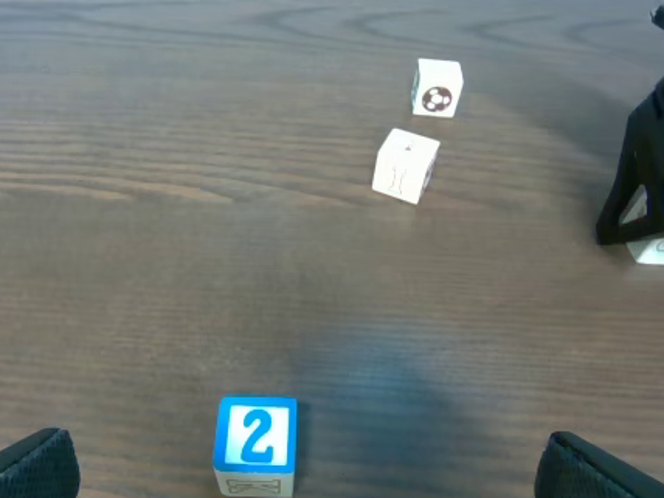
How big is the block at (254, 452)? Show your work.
Real size ≈ 3.9 cm
Edges: (253, 497), (256, 396)
Size in the image = sqrt((256 - 253)^2 + (497 - 396)^2) = 101 px
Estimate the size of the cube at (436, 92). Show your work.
Real size ≈ 3.7 cm
Edges: (434, 115), (440, 61)
Size in the image = sqrt((440 - 434)^2 + (115 - 61)^2) = 54 px
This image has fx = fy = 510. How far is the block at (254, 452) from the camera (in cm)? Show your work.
Distance = focal length * real size / size in the image = 510 * 3.9 / 101 = 19.7 cm
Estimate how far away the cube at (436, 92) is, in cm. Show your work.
Distance = focal length * real size / size in the image = 510 * 3.7 / 54 = 34.9 cm
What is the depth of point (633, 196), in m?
0.265
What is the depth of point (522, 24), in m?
0.480
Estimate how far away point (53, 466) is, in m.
0.089
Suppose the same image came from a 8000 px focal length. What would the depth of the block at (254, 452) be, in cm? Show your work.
Distance = focal length * real size / size in the image = 8000 * 3.9 / 101 = 308.9 cm
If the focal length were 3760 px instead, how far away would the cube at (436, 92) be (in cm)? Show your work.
Distance = focal length * real size / size in the image = 3760 * 3.7 / 54 = 257.6 cm
